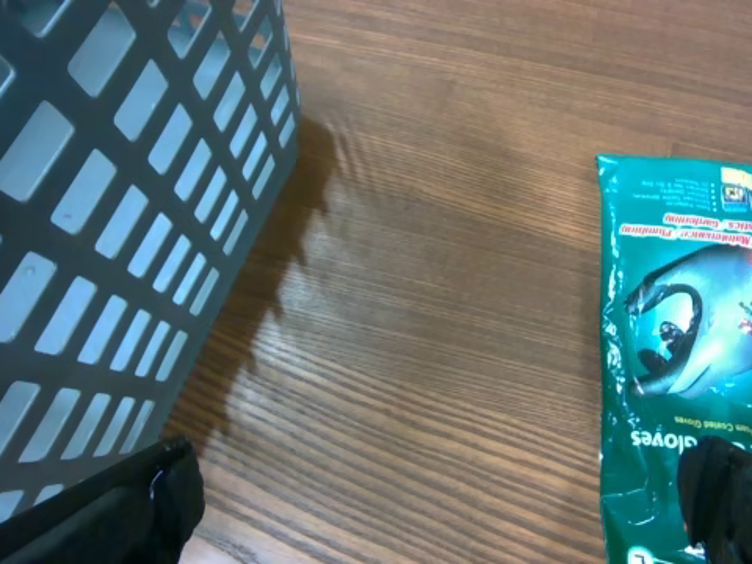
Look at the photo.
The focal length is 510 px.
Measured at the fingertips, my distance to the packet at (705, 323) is 26 cm.
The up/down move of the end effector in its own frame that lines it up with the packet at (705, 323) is 8 cm down.
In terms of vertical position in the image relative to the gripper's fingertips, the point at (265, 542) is further down.
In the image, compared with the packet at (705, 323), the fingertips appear lower.
